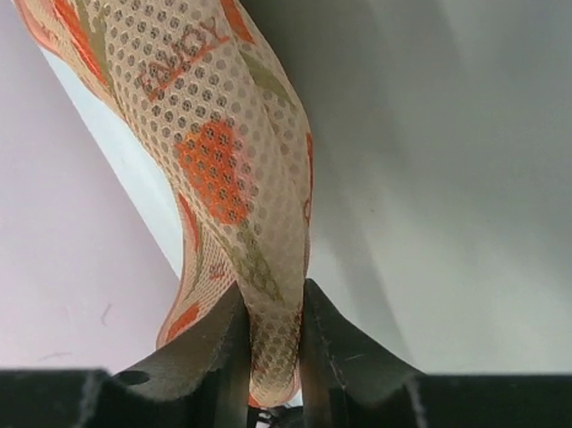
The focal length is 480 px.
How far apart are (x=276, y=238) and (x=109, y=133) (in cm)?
50.1

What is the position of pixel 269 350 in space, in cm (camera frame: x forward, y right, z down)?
(13.3, -0.5, 3.8)

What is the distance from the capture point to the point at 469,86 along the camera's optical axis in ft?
0.440

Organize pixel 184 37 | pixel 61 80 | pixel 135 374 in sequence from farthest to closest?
1. pixel 61 80
2. pixel 184 37
3. pixel 135 374

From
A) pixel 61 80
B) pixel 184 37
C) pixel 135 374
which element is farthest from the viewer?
pixel 61 80

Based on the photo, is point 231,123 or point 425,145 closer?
point 231,123

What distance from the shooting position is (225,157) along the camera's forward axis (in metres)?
0.115

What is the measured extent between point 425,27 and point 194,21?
0.210 ft

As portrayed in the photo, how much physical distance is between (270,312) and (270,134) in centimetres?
4.7

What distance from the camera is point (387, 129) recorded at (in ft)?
0.560

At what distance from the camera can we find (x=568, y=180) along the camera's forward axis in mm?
123

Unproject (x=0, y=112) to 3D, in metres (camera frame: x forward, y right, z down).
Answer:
(0.624, -0.374, -0.133)

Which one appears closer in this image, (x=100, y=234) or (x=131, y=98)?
(x=131, y=98)

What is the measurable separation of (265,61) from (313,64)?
0.062 metres

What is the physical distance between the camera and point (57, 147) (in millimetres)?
660

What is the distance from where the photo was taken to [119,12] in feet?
0.386

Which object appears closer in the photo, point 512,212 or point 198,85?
point 198,85

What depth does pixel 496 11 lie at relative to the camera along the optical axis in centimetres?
11.6

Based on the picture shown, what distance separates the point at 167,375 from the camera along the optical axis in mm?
73

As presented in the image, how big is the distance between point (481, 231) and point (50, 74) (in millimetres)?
648

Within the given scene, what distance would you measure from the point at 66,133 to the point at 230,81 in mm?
627

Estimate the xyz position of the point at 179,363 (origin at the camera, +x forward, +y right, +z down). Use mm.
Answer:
(80, -18, 25)

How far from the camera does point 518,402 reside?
0.108 feet
